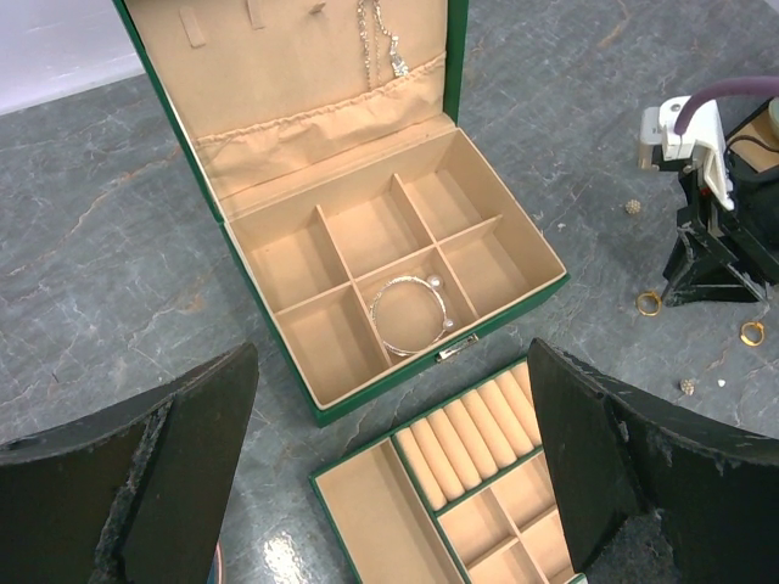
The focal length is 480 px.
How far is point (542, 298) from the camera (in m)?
0.409
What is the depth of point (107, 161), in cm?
44.7
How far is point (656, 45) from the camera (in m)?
0.598
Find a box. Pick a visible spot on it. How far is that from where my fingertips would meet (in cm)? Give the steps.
Where the fingertips would meet: at (391, 353), depth: about 14.9 cm
Box: at (345, 183), depth: about 40.6 cm
Ahead = object depth - fingertip depth = 40.6 - 14.9 = 25.7 cm
Right of the fingertips: about -4.2 cm
Down from the fingertips: about -11.2 cm
Total distance = sqrt(ahead^2 + right^2 + down^2) = sqrt(25.7^2 + (-4.2)^2 + (-11.2)^2) = 28.3 cm
